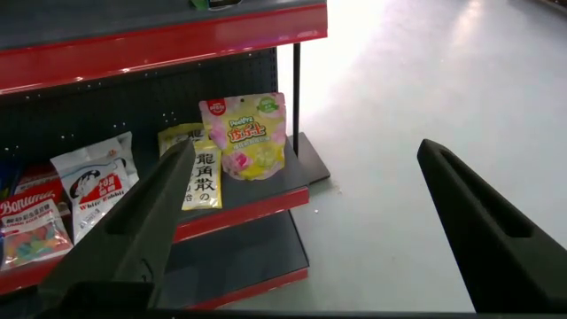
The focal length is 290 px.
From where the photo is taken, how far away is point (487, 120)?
1531 mm

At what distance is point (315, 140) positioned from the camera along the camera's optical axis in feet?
4.677

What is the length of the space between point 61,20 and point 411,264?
46.55 inches

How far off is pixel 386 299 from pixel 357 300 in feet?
0.337

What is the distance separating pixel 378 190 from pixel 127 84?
1.017m

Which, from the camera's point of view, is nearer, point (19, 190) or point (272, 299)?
point (19, 190)

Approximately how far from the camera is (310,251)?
1.098m

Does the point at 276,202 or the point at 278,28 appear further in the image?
the point at 276,202

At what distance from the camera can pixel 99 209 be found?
60.9 cm

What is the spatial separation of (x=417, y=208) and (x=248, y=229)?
2.310ft

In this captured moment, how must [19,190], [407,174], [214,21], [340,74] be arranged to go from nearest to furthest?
[214,21] → [19,190] → [407,174] → [340,74]

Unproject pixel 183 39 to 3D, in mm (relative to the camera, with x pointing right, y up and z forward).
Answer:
(-108, 132, 317)

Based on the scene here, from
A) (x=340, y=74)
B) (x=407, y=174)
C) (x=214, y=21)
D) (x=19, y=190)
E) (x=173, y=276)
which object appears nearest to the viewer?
(x=214, y=21)

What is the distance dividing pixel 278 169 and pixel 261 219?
0.388 meters

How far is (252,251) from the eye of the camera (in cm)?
97.7

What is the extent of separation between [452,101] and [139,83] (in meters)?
1.583

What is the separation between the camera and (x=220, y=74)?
2.400 feet

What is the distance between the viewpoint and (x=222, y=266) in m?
0.950

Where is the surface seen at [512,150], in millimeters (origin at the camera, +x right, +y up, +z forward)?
(1127, 45, 1418)

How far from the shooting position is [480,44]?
1.902 meters

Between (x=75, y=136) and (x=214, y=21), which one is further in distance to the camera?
(x=75, y=136)

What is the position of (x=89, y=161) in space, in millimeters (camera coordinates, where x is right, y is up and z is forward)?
(-438, -5, 657)

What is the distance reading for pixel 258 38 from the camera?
0.342 m
